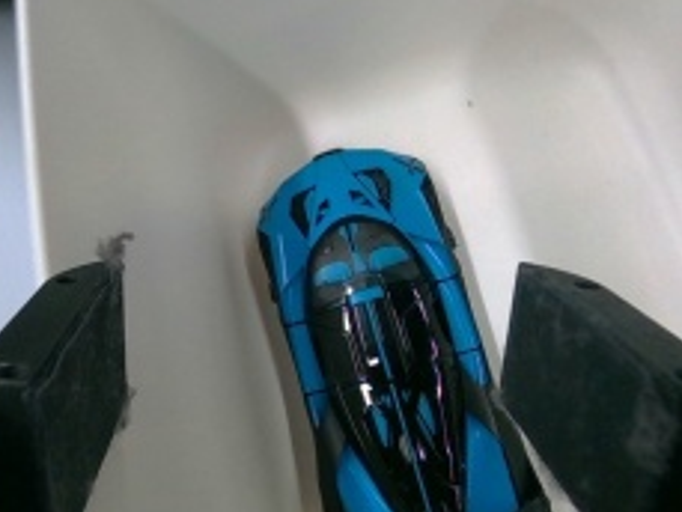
Seen from the camera, the spot at x=498, y=227 lies at a depth of 25.8 cm.
The image puts the spot at x=528, y=87 at a depth of 27.0 cm.
The spot at x=361, y=7 is at a depth of 22.5 cm.
Between the spot at x=7, y=174 and the spot at x=469, y=403, the nearer to the camera turns out to be the spot at x=469, y=403.
Measured from the camera, the spot at x=507, y=483 is 20.1 cm away.
In this image, the depth of the spot at x=117, y=117 is roughly 16.0 cm.
